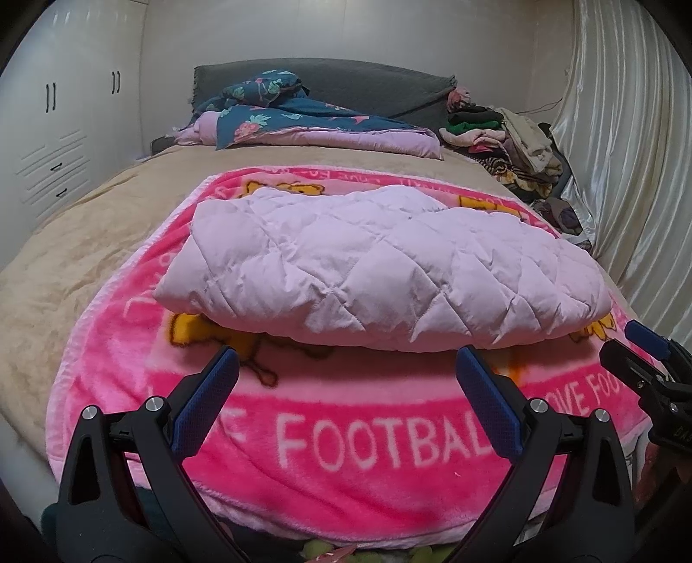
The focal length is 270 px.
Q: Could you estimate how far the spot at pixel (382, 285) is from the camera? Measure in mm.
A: 219 millimetres.
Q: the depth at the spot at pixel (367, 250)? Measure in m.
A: 0.237 metres.
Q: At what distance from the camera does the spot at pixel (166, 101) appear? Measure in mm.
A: 1707 millimetres.
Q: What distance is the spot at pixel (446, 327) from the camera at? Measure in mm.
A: 228 millimetres.
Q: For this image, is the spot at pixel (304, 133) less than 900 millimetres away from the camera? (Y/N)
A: N.
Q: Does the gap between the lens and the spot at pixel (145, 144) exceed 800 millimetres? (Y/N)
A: Y.
